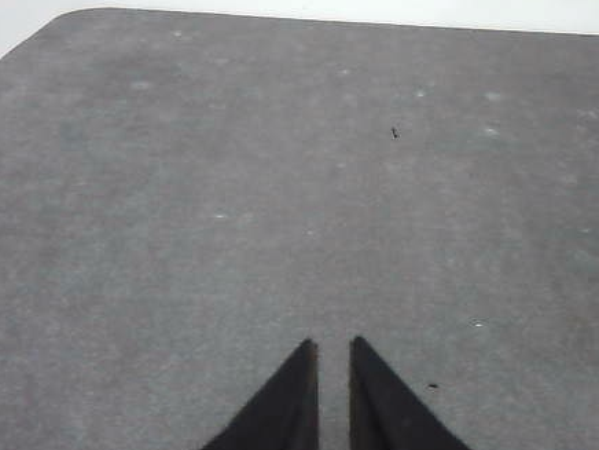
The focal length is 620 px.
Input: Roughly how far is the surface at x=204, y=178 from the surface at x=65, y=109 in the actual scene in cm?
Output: 15.2 cm
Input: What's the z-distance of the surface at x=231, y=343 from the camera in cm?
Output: 28.9 cm
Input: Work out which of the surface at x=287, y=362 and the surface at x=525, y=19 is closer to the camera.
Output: the surface at x=287, y=362
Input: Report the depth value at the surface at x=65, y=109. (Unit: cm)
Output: 48.8 cm
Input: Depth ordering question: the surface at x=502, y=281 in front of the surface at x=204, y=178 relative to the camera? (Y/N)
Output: Y
